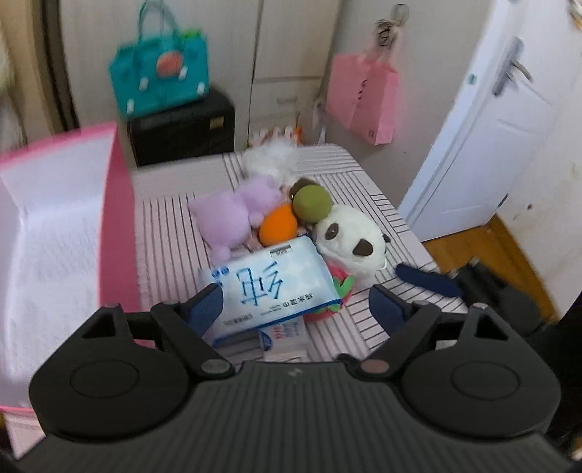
closer one? the purple plush near (233, 215) / the white door near (491, 120)
Answer in a sentence. It's the purple plush.
How far is the blue-white tissue pack near (271, 287) from the purple plush near (233, 215)? Tell me briefly. Looks like 9.4 centimetres.
Which is closer to the camera if you compare the orange ball near (278, 224) and the striped table near (364, 175)? Tell me briefly. The orange ball, by the look of it.
Give your best guess for how wide the green ball near (312, 202) is. Tell me briefly. About 4.4 centimetres, judging by the image.
